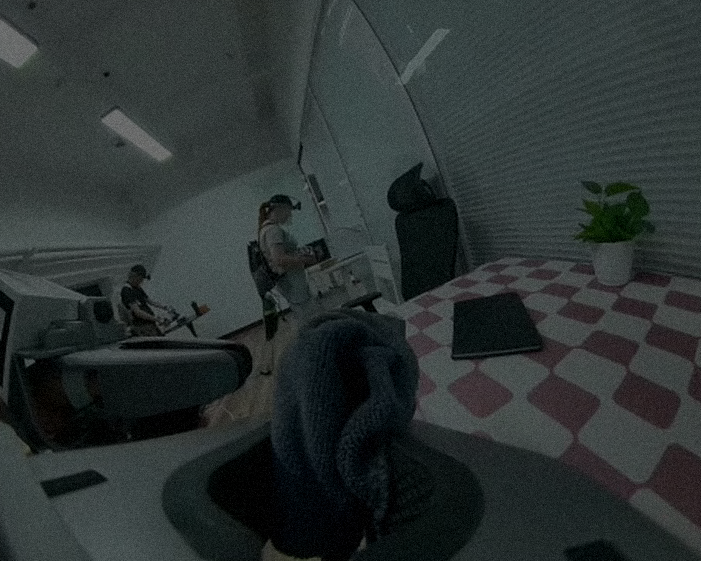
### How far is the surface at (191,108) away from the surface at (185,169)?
Roughly 3.8 ft in a straight line.

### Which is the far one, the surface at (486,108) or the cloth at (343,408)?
The surface at (486,108), I'd say.

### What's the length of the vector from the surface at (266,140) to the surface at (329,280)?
Just about 8.5 ft.

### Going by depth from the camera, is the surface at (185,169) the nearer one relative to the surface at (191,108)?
Nope.

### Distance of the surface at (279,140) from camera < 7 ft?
Nope.

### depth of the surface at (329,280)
Looks like 10.2 ft.

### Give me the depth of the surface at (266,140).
About 11.2 ft from the camera.

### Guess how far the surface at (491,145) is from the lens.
The surface at (491,145) sits about 2.2 ft away.

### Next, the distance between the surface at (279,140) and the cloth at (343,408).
Just about 14.1 ft.

